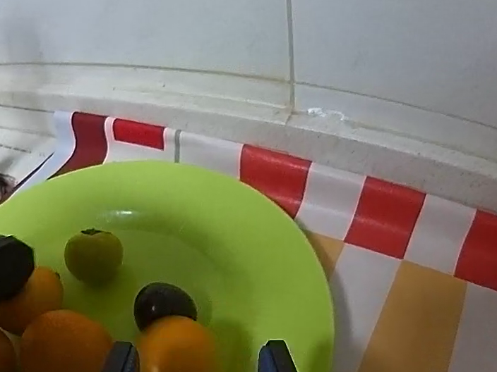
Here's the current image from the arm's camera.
If a waterline drawn on the image rose steadily from its bottom edge, which of the green fruit at (92, 254) or the orange at (174, 357) would it reach last? Return JSON. -> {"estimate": "the green fruit"}
If the dark fruit at (163, 306) had to be moved to sit on the centre marker, should it go right or left? Return JSON. -> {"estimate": "right"}
